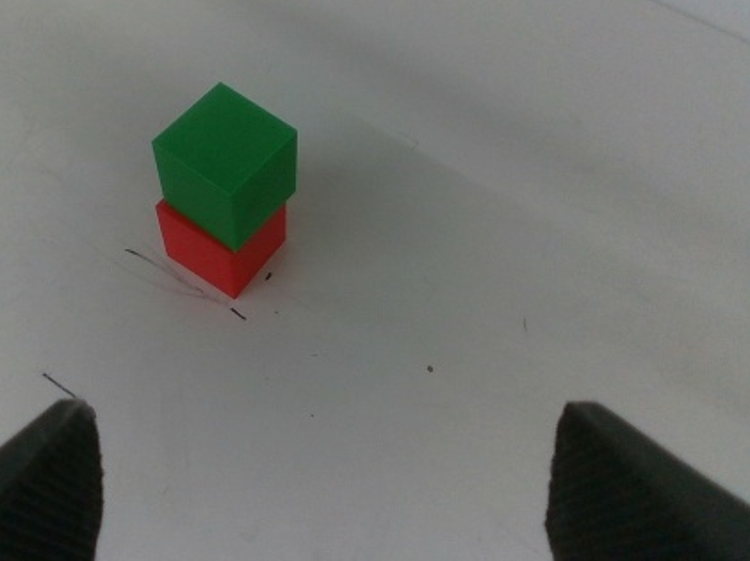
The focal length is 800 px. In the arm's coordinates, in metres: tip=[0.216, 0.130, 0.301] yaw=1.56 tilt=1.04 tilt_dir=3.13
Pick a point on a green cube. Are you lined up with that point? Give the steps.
Green cube: at (225, 152)
Going straight down, the gripper lands: below the picture
Offset right in the picture ~ -0.035 m
Offset up in the picture ~ 0.218 m
Picture right, in the arm's axes = (cos(yaw), sin(yaw)) = (cos(1.56), sin(1.56)) = (0.011, 1.000)
Picture up, in the arm's axes = (-sin(yaw), cos(yaw)) = (-1.000, 0.011)
Move = offset right * picture right + offset up * picture up = -0.035 * (0.011, 1.000) + 0.218 * (-1.000, 0.011) = (-0.218, -0.033) m
Goal = tip + move = (0.216, 0.130) + (-0.218, -0.033) = (-0.002, 0.097) m
Distance to move = sqrt((-0.218)**2 + (-0.033)**2) = 0.220 m
Lined up (within 0.02 m)? 0.220 >= 0.02, so no
